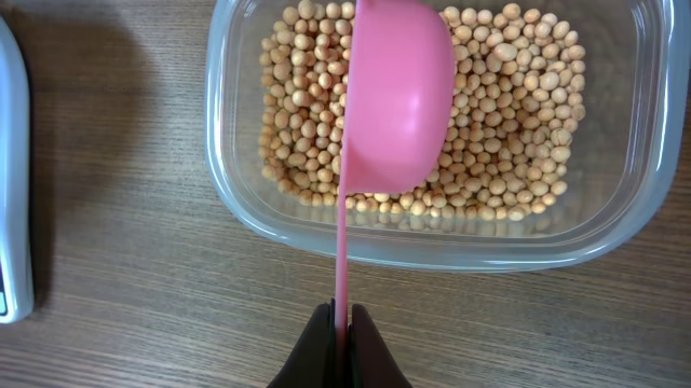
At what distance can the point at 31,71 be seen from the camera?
0.756 ft

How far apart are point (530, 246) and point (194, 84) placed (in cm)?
19.8

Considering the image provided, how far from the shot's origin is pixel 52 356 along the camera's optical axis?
9.28 inches

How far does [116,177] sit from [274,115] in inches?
5.29

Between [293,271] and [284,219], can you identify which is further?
[293,271]

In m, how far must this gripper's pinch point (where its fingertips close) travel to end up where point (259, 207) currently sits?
0.058

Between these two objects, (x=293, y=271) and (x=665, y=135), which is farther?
(x=293, y=271)

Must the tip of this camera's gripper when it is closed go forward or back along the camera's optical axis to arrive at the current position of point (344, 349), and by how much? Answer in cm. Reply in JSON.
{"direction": "back", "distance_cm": 1.9}

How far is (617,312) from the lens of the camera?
0.584ft

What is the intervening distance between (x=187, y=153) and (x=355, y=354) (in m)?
0.186

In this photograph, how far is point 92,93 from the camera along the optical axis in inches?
8.81

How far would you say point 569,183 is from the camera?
0.466 feet

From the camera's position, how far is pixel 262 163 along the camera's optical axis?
148mm

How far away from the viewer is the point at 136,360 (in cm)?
22.5

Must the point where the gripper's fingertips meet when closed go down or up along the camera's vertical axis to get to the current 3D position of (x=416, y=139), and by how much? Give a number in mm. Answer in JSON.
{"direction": "up", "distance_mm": 51}

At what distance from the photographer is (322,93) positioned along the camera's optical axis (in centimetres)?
16.2

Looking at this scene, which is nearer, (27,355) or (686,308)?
(686,308)

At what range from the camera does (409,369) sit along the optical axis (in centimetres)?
19.6

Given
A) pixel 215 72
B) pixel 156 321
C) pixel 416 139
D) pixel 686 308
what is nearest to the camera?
pixel 416 139

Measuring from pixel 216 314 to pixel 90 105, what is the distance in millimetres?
158

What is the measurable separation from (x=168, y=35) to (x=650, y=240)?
291mm

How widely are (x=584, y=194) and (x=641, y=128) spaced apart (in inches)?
1.13

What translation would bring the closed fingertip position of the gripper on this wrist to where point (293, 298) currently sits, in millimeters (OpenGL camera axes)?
(-29, -27, -111)

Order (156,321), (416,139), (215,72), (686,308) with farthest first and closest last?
(156,321)
(686,308)
(215,72)
(416,139)

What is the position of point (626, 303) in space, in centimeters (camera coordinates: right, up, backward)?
(14.6, -5.6, -17.7)

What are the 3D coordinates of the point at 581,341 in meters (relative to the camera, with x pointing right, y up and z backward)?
(0.125, -0.077, -0.181)

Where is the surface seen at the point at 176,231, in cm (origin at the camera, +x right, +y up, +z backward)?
(-10.3, -2.4, -21.7)
